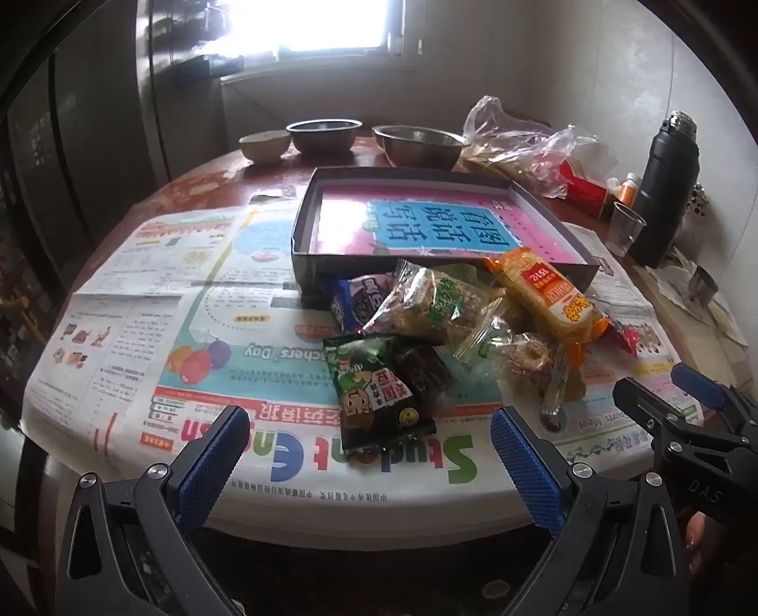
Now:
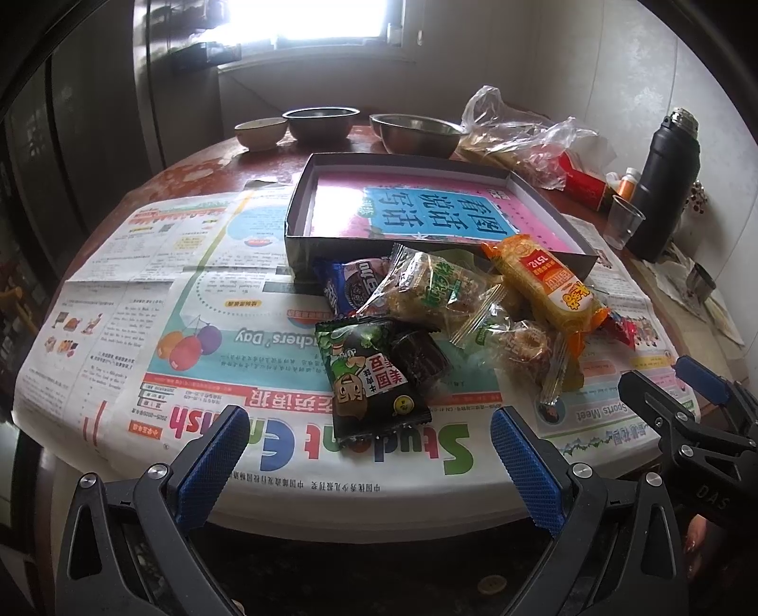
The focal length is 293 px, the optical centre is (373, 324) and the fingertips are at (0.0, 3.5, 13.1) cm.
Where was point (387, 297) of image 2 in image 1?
[392, 313]
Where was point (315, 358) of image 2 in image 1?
[322, 372]
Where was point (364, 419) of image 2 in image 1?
[371, 431]
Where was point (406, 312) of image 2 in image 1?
[410, 327]
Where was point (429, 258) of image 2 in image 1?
[433, 274]
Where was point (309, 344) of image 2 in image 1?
[317, 358]
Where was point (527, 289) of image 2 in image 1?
[528, 302]
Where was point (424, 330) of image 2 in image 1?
[429, 344]
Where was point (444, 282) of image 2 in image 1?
[447, 298]
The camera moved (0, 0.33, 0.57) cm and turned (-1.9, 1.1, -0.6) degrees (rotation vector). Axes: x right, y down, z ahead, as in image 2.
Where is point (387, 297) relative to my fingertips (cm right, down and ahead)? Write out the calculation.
Same point in image 1: (392, 313)
Lens distortion: small
With the camera's turn undone = (392, 313) rotated by (1.9, -1.1, 0.6) degrees = (387, 303)
Parallax in y = 303 - 297 = 6 px, too small to triangulate
Estimated depth ≈ 16.8 cm
Right of the camera = (x - centre x) × depth / focal length = (387 - 373) × 16.8 / 293 = 0.8 cm
Down from the camera = (y - centre y) × depth / focal length = (297 - 324) × 16.8 / 293 = -1.5 cm
From the fingertips = (right, down, depth) - fingertips = (0.8, -1.5, 16.8) - (0.0, 3.5, 13.1) = (0.8, -5.0, 3.7) cm
Between the fingers? no
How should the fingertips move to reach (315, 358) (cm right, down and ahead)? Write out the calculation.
Same point in image 1: (322, 372)
Lens distortion: small
With the camera's turn undone = (322, 372) rotated by (1.9, -1.1, 0.6) degrees = (316, 362)
Parallax in y = 362 - 358 = 4 px, too small to triangulate
Estimated depth ≈ 18.5 cm
Right of the camera = (x - centre x) × depth / focal length = (315 - 373) × 18.5 / 293 = -3.7 cm
Down from the camera = (y - centre y) × depth / focal length = (358 - 324) × 18.5 / 293 = 2.1 cm
From the fingertips = (right, down, depth) - fingertips = (-3.7, 2.1, 18.5) - (0.0, 3.5, 13.1) = (-3.7, -1.4, 5.4) cm
Between the fingers? no
